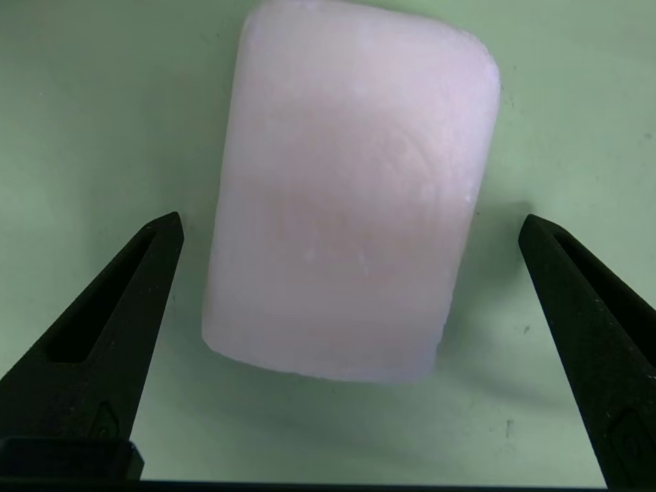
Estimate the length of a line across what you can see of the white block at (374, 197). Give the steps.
True span ~ 6.2 cm
Opposite edges: (221, 171), (473, 214)
Apparent span = sqrt((473 - 221)**2 + (214 - 171)**2) = 256 px
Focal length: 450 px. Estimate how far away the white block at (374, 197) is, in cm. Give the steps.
Depth = focal length * true span / apparent span = 450 * 6.2 / 256 = 10.9 cm
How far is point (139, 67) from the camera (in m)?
0.13
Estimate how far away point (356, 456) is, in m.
0.14
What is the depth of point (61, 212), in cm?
13.4
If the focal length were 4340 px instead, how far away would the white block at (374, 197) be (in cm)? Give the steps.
Depth = focal length * true span / apparent span = 4340 * 6.2 / 256 = 105.1 cm
